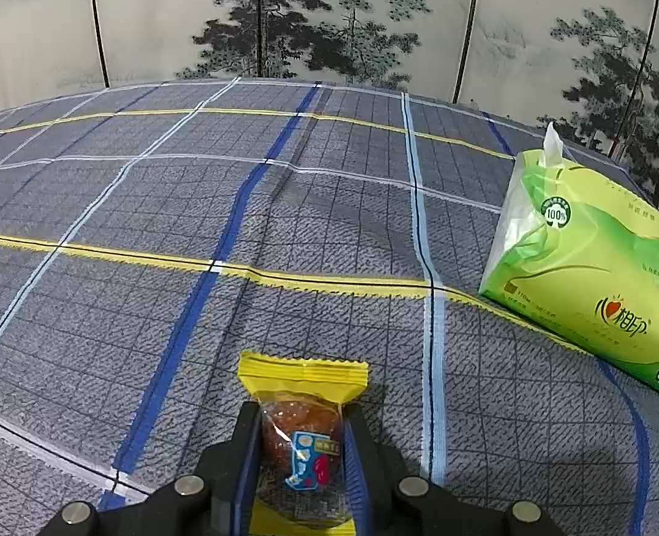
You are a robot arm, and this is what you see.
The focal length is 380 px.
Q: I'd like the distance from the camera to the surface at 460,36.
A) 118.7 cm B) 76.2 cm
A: B)
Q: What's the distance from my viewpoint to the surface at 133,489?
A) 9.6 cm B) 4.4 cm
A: A)
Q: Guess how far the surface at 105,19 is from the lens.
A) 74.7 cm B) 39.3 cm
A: A)
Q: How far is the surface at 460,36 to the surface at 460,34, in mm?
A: 5 mm
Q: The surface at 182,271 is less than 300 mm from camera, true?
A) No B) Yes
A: B)
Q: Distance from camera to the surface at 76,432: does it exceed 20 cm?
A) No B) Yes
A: A)
